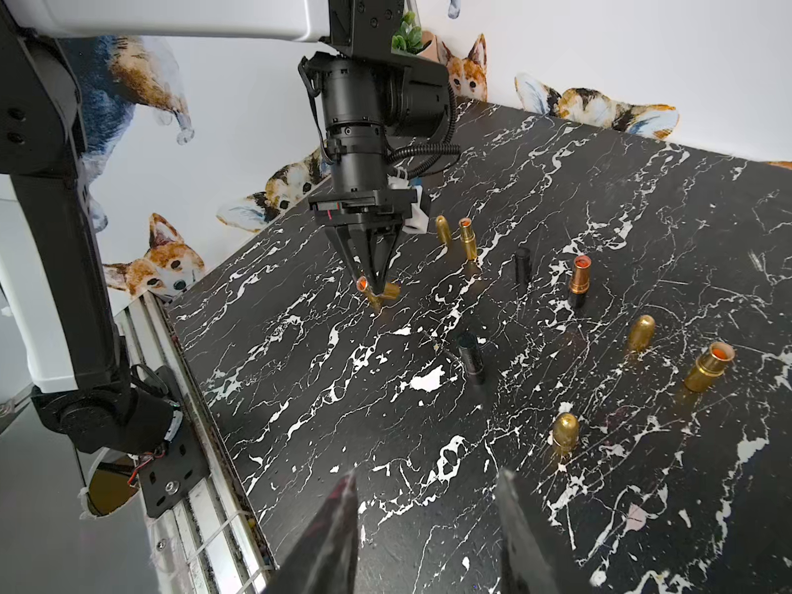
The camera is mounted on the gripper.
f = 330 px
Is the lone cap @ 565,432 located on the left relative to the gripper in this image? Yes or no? no
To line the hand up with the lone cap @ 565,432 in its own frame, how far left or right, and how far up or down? right: 105 mm, down: 115 mm
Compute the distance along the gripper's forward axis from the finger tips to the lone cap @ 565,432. 129 mm
